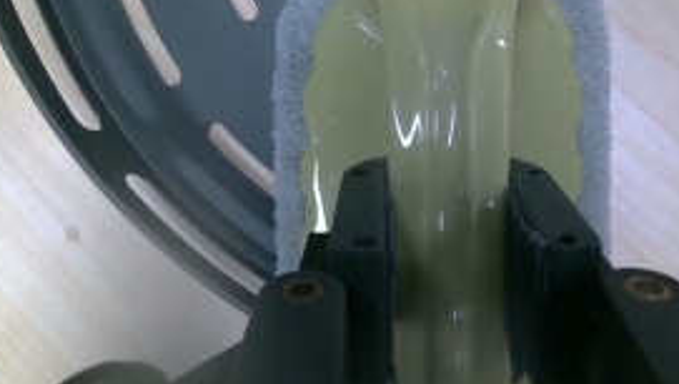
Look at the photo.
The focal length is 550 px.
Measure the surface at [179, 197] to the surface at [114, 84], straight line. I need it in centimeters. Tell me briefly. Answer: 5.2 centimetres
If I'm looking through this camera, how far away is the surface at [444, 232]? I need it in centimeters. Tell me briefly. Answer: Somewhere near 8.7 centimetres.
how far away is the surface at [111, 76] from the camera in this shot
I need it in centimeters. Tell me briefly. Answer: Depth: 22.5 centimetres.
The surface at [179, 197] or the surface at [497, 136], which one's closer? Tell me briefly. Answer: The surface at [497, 136] is nearer.
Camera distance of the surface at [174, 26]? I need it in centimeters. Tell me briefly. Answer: Its depth is about 21.9 centimetres.
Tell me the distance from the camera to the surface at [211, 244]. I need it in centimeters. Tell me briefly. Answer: It's roughly 23.0 centimetres from the lens.
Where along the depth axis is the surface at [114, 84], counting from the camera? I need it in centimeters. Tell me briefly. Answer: Roughly 22.5 centimetres from the viewpoint.
